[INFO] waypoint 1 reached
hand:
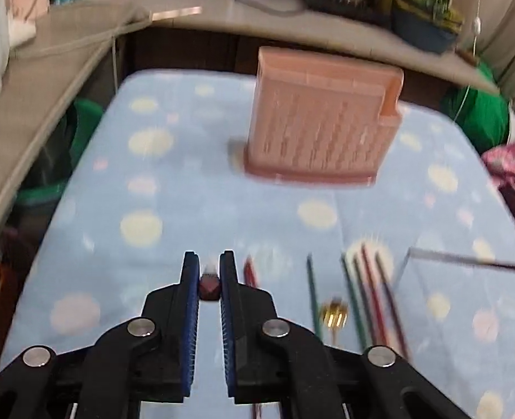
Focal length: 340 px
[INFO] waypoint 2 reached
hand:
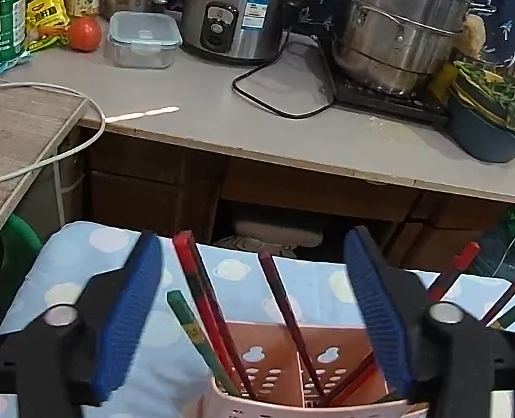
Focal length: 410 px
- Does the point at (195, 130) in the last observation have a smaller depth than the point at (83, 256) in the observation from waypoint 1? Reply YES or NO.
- NO.
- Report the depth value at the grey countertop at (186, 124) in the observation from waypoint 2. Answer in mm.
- 636 mm.
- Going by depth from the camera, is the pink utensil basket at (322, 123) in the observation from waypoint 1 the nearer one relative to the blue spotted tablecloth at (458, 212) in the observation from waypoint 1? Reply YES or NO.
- YES.
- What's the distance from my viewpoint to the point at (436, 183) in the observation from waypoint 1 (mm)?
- 486 mm.
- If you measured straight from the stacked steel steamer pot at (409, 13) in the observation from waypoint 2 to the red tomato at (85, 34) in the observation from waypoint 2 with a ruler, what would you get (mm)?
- 665 mm.
